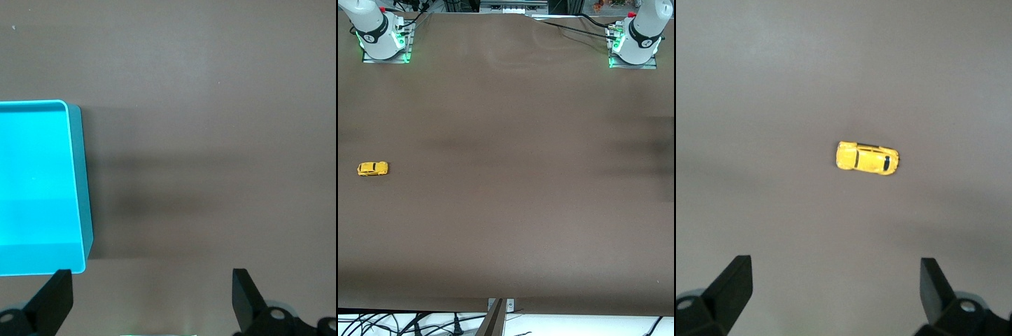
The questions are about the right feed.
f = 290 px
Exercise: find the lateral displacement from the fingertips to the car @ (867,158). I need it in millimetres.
right 31
